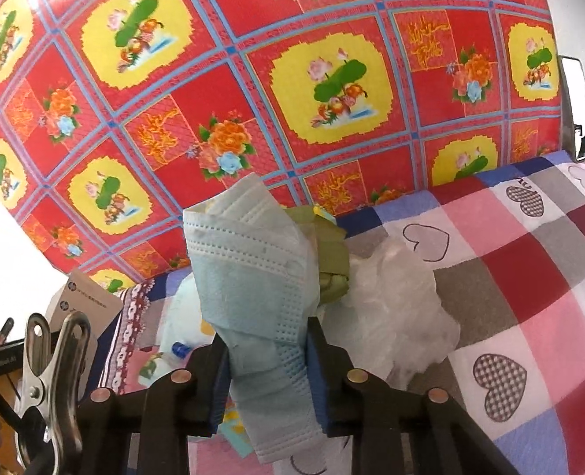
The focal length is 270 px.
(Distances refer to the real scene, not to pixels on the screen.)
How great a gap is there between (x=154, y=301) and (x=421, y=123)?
1.349 ft

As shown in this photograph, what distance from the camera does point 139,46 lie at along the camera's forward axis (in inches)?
7.12

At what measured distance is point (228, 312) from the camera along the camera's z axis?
0.304ft

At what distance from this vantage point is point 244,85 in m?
0.226

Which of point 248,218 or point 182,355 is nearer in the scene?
point 248,218

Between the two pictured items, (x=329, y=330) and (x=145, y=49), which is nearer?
(x=329, y=330)

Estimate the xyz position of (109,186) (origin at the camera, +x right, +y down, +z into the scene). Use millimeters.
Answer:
(-220, -66, 273)

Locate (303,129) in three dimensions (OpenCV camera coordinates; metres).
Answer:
(0.013, -0.110, 0.261)

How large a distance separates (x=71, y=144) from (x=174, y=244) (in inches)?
7.85

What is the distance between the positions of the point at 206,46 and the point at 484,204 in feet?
1.071

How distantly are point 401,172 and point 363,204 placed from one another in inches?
2.45

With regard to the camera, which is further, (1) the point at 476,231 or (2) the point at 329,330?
(1) the point at 476,231

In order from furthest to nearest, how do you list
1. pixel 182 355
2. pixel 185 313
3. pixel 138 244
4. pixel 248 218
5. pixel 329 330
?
pixel 138 244 > pixel 185 313 > pixel 182 355 > pixel 329 330 > pixel 248 218

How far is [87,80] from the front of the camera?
18.8cm

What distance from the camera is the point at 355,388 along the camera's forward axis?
6.7 centimetres

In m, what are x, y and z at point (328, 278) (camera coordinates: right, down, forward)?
(0.022, 0.025, 0.161)

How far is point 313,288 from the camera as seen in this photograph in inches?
4.32

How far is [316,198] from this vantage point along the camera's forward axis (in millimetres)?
318

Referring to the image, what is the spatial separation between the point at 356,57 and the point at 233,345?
10.10 inches

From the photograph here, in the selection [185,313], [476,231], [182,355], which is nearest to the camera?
[182,355]

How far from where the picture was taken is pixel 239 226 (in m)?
0.094

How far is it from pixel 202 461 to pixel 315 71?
0.368 meters

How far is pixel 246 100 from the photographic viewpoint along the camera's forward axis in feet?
0.779
